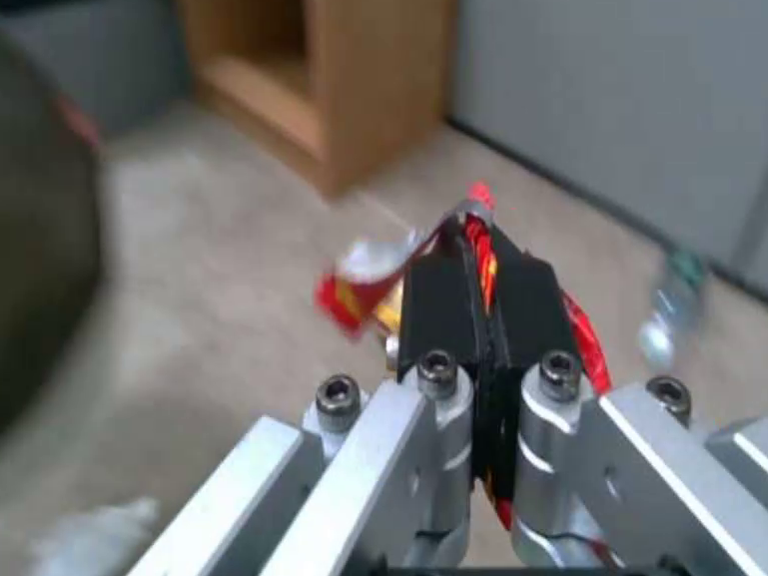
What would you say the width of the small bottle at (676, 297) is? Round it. 0.07 metres
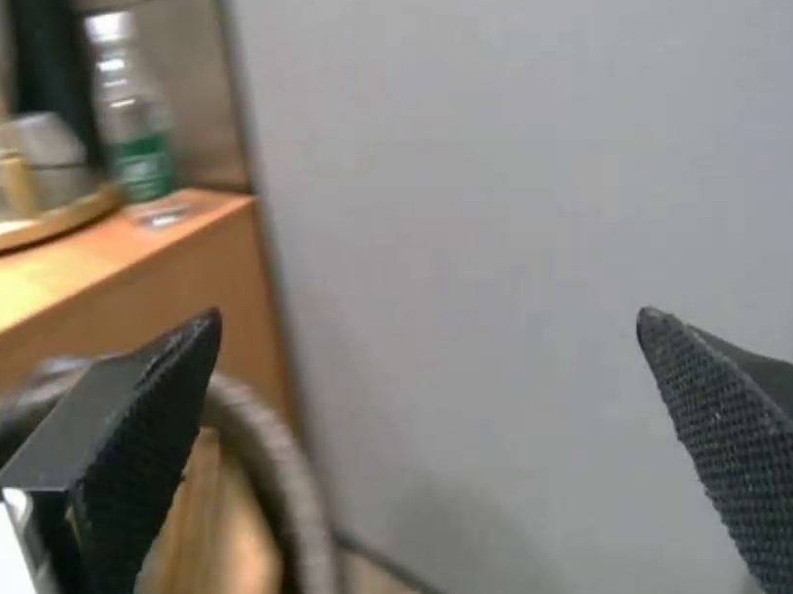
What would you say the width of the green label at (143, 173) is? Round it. 0.06 metres
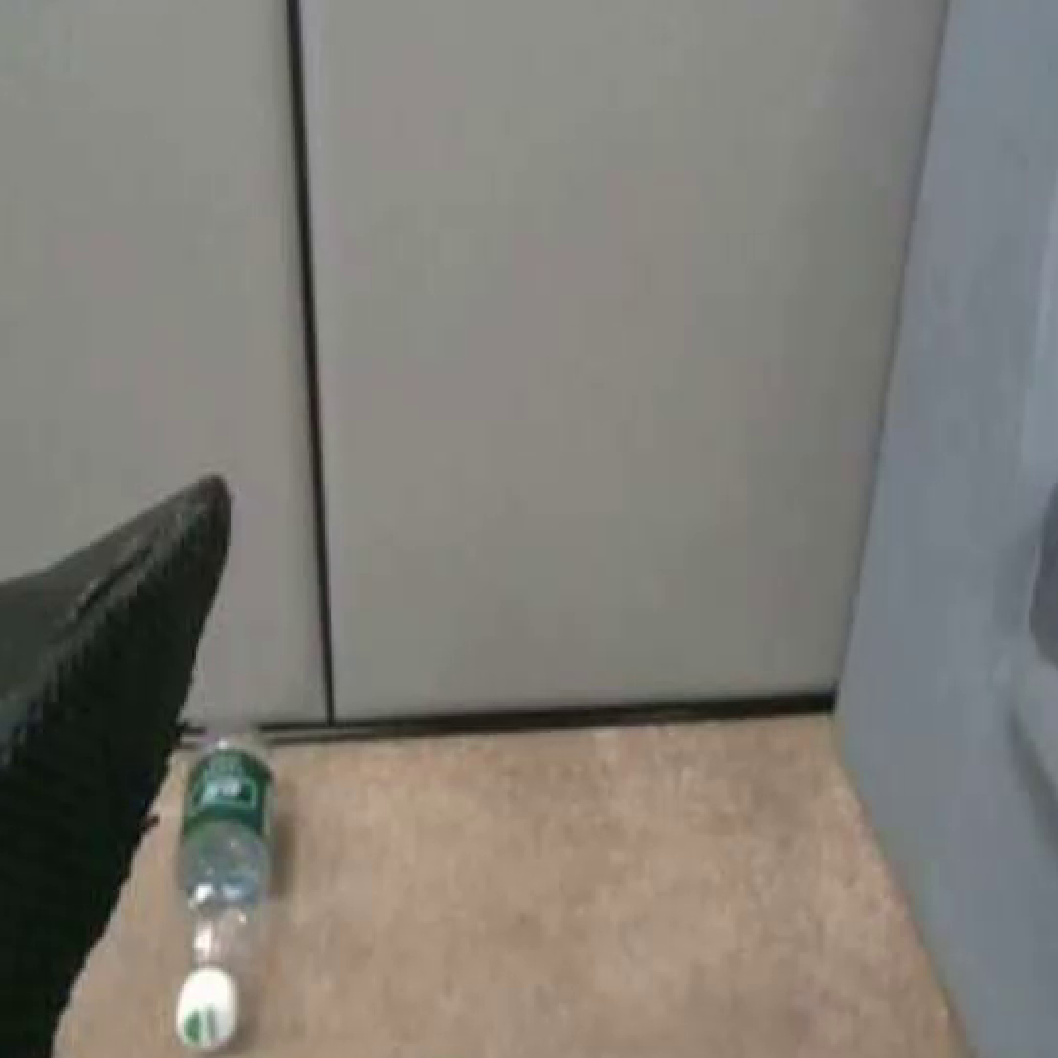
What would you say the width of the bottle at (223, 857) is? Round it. 0.05 metres
